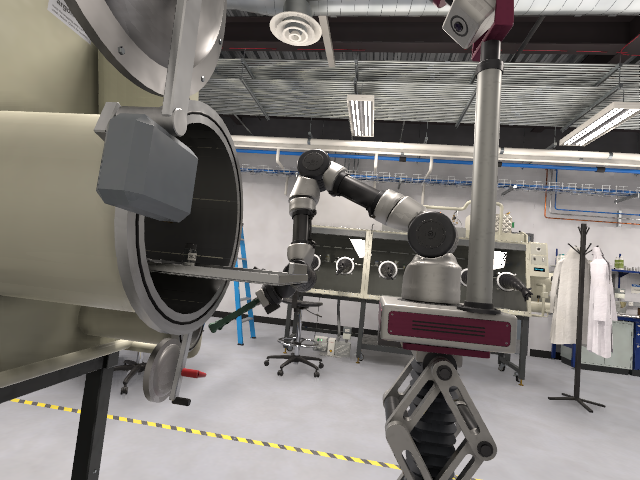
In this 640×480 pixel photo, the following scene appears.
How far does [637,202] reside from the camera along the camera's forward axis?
634.1 centimetres

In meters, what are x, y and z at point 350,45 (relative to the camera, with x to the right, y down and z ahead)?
(0.388, -2.472, 4.678)

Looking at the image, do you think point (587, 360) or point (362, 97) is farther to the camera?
point (587, 360)

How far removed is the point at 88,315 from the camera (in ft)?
3.256

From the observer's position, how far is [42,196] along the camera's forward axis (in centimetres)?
58.9

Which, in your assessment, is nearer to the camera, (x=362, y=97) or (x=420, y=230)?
(x=420, y=230)

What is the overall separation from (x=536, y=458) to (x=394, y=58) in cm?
514.5

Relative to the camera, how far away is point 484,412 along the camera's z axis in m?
3.312

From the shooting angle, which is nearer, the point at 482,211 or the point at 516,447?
the point at 482,211

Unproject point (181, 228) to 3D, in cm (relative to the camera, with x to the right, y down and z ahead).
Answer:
(-36.5, -3.0, 97.0)

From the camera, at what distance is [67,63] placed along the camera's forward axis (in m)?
0.897

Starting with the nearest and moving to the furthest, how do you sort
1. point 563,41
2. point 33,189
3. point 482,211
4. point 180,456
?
1. point 33,189
2. point 482,211
3. point 180,456
4. point 563,41

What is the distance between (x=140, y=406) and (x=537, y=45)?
215.43 inches

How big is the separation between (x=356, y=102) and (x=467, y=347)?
440.2cm

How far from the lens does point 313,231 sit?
16.219 feet

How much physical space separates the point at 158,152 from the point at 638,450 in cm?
392.8

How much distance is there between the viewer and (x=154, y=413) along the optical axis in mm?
2615

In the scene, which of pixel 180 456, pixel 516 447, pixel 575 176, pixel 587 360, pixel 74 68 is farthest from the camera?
pixel 575 176

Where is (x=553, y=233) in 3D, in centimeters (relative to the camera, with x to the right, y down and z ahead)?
(411.3, -11.5, 648.5)

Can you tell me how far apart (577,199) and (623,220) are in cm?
80.5

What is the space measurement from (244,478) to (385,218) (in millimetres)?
1713

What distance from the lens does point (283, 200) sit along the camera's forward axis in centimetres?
723.7

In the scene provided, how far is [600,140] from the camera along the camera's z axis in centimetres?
651.3
